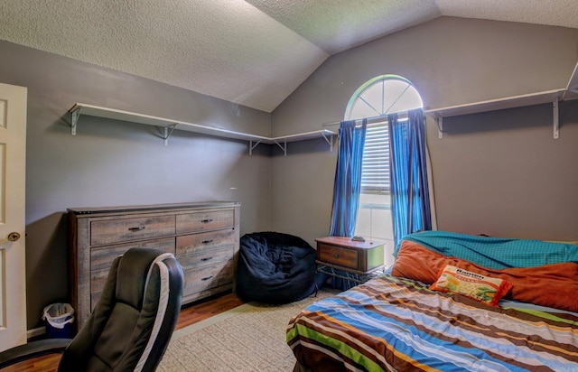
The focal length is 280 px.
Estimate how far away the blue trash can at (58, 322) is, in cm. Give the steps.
Opposite edges: (58, 302), (58, 338)
Actual size ~ 28.2 cm
Size in pixels = 338 - 302 = 36 px
Depth = focal length * actual size / size in pixels = 280 * 28.2 / 36 = 219.3 cm
